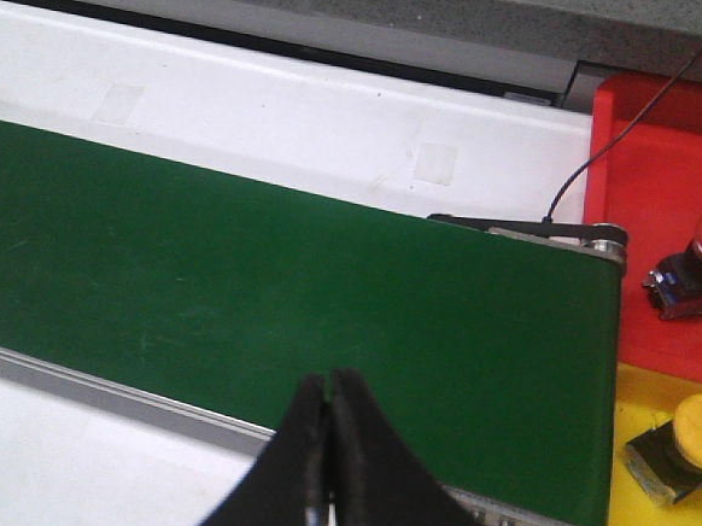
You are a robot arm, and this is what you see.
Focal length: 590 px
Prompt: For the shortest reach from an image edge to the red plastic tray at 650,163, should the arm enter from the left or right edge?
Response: right

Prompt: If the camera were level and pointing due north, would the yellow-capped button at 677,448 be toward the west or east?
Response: east

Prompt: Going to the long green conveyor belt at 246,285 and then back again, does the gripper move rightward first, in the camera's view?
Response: no

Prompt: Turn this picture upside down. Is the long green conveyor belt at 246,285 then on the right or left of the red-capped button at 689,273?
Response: right

